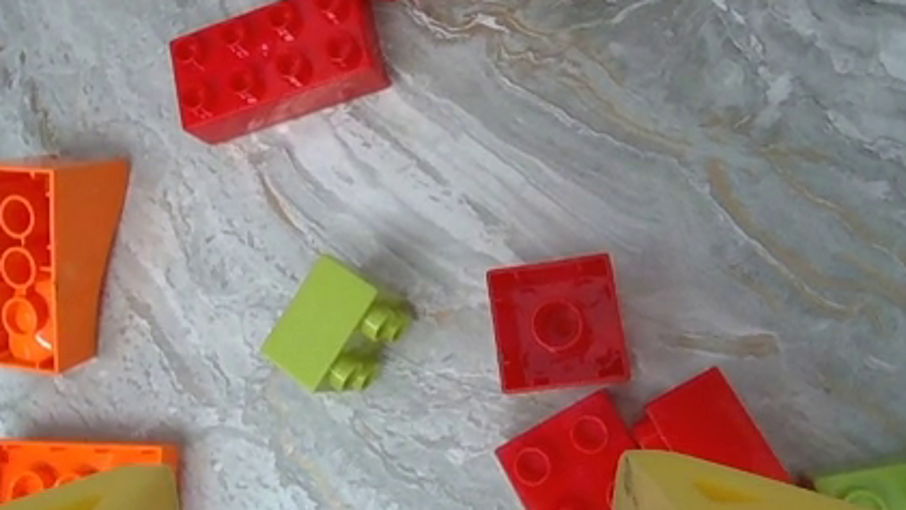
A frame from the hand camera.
Q1. If you average the pixel positions of the lime lego at column 334, row 323 and the red square lego at column 556, row 323, is the result to the right or left of the lime lego at column 334, row 323?
A1. Right

Q2. Which way do you tap the lime lego at column 334, row 323, right or left in this view, to close the gap between it and the red square lego at column 556, row 323?
A2. Right

